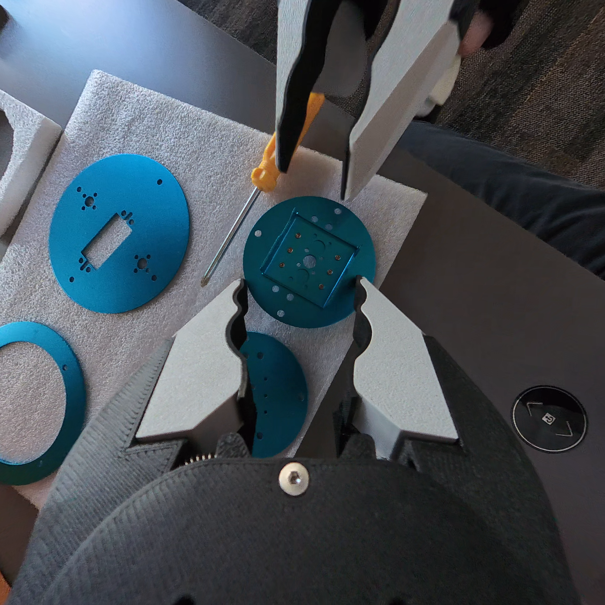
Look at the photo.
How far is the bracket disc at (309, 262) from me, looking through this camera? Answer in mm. ~154 mm
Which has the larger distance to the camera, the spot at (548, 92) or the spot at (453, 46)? the spot at (548, 92)
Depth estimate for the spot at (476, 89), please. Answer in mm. ~830 mm
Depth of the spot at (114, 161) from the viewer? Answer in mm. ~193 mm
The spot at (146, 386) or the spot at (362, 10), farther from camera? the spot at (362, 10)
